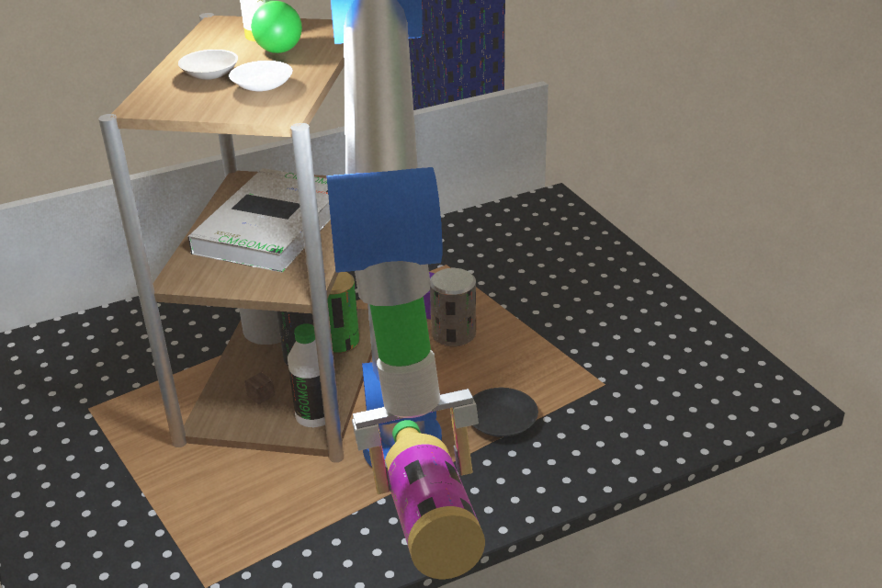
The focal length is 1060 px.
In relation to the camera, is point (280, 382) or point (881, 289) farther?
point (881, 289)

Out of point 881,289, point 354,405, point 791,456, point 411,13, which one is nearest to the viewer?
point 411,13

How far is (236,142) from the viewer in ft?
12.193

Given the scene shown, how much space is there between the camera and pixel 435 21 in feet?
9.274

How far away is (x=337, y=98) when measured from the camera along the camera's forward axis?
4.001m

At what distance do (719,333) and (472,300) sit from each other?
41.3cm

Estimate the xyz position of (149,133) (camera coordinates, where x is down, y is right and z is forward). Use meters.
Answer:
(-0.572, -1.041, 3.795)

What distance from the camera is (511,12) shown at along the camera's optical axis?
4716 mm

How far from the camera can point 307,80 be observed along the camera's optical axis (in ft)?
4.388

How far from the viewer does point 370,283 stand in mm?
944

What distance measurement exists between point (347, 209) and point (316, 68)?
0.520 m

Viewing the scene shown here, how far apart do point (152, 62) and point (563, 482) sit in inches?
133.60

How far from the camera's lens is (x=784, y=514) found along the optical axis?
2.215 metres

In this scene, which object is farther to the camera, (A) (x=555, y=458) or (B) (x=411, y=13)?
(A) (x=555, y=458)

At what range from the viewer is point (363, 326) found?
1.758m

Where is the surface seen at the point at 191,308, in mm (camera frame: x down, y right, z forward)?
(25, -432, 1840)

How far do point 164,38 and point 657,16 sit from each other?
6.994 ft
